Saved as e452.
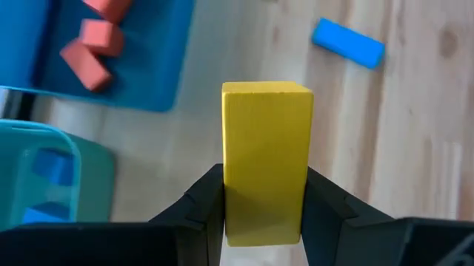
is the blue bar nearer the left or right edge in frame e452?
right
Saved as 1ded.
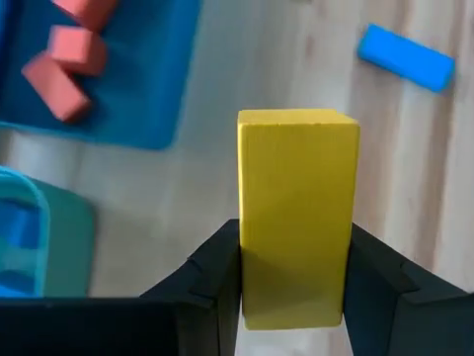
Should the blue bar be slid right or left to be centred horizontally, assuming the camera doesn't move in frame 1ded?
left
